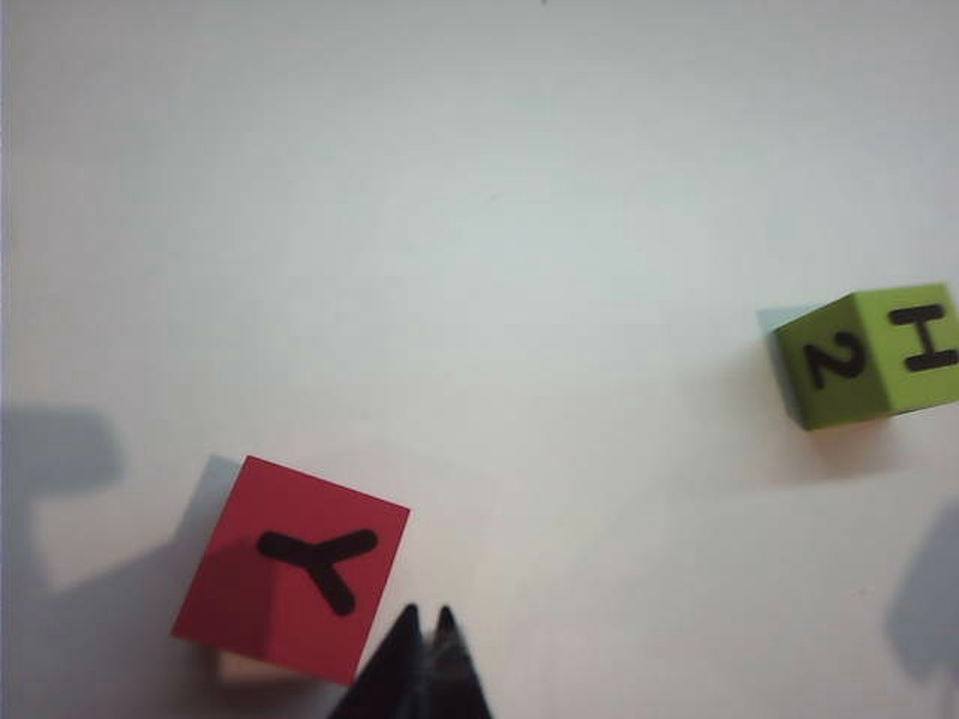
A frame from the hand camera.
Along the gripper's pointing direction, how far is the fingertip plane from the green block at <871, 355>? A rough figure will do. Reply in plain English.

Approximately 18 cm.

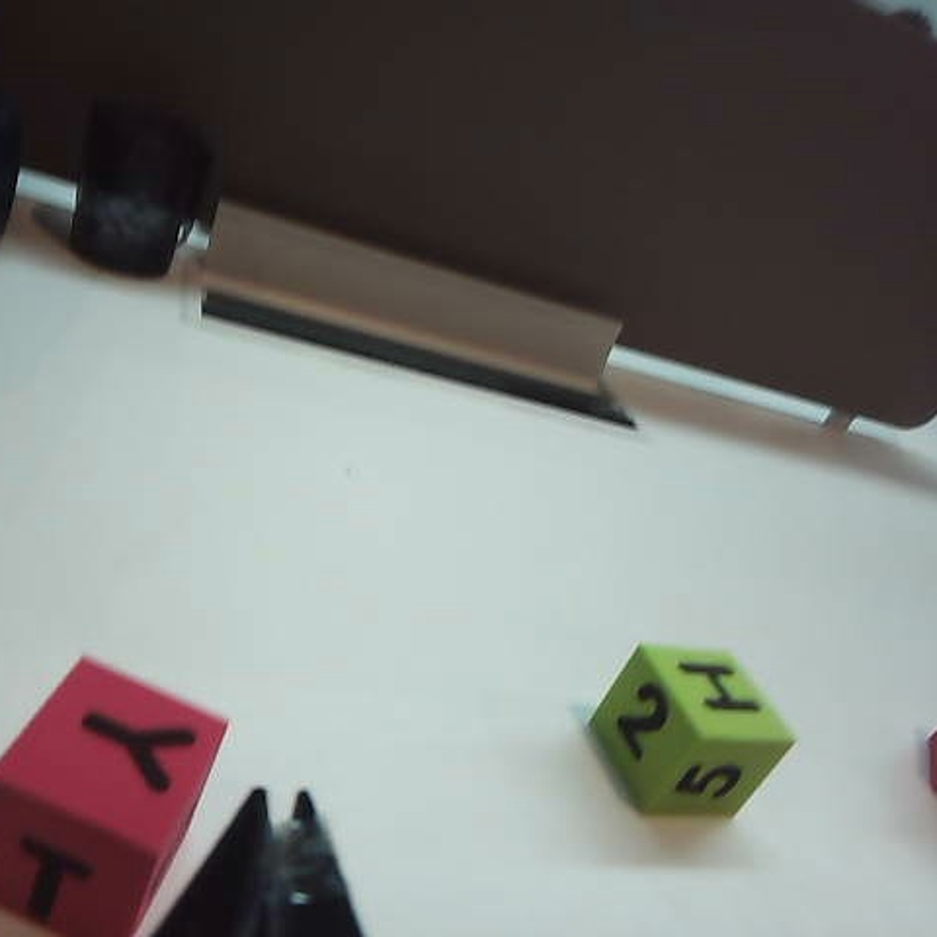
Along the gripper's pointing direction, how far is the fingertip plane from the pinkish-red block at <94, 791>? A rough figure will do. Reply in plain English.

Approximately 10 cm.

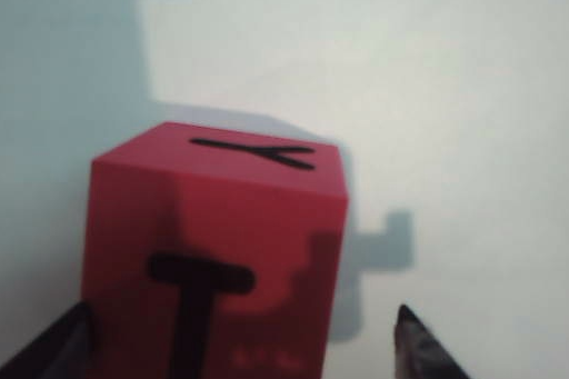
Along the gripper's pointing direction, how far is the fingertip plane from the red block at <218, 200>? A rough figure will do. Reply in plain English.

Approximately 1 cm.

